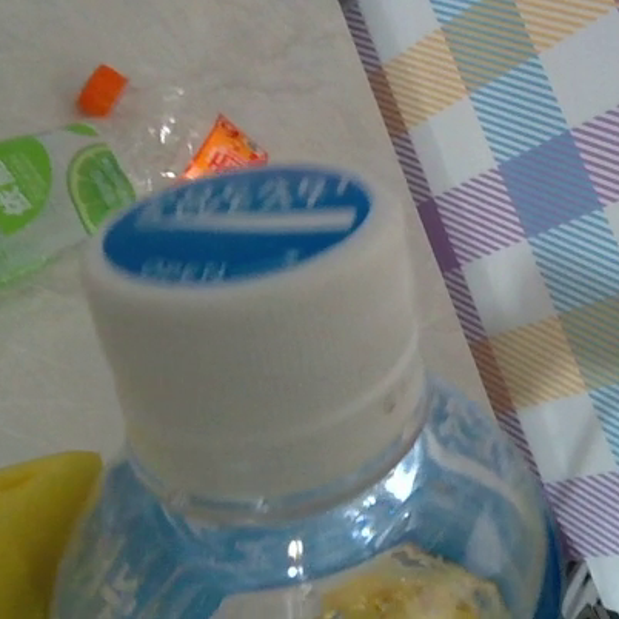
- Identify whether the green bottle @ (2, 191) is left or right of the gripper in the image.
- left
- Does the crushed orange bottle @ (210, 145) lie on the left-hand or right-hand side of the gripper?
- left
- how far do the fingers have to go forward to get to the loose orange cap @ (102, 88)
Measure in inches.
- about 11.5 inches
- How far forward must the end effector still travel before its fingertips come level with the green bottle @ (2, 191) in inches?
- about 7.0 inches
- Give me the side offset to the loose orange cap @ (102, 88), measured from the fingertips. Measure in inches.
- left by 6.5 inches
- How far forward until the jaws are level with the crushed orange bottle @ (210, 145) in inches?
- about 11.8 inches
